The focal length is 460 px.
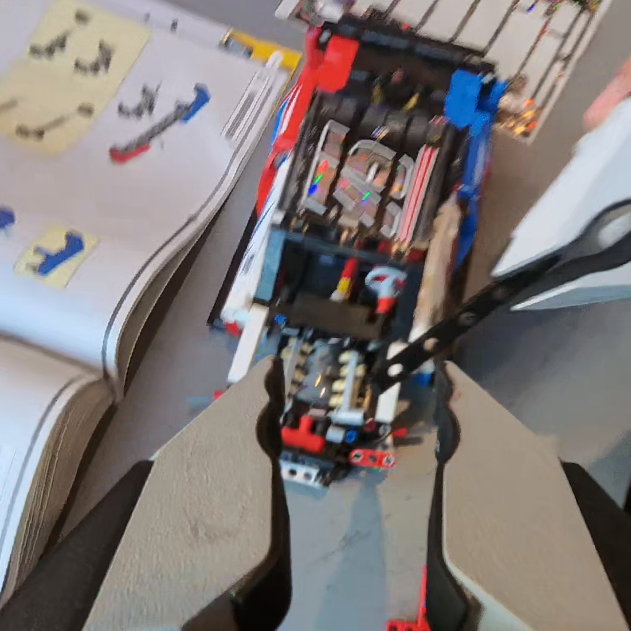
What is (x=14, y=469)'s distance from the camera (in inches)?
8.06

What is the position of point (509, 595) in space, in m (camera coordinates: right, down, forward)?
(0.028, 0.041, 0.058)

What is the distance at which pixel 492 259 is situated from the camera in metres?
0.30

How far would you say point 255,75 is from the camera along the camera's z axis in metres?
0.36

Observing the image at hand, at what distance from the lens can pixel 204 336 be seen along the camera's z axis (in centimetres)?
28.0

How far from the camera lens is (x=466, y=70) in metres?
0.30

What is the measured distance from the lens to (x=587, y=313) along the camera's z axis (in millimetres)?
283

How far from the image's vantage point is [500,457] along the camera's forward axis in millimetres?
86

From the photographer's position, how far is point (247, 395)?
4.45 inches

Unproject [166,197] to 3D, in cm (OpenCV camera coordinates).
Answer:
(-8.6, -6.4, 30.9)

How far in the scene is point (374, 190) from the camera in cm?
23.4

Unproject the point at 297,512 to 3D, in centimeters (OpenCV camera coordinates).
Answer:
(-0.9, 10.9, 23.6)
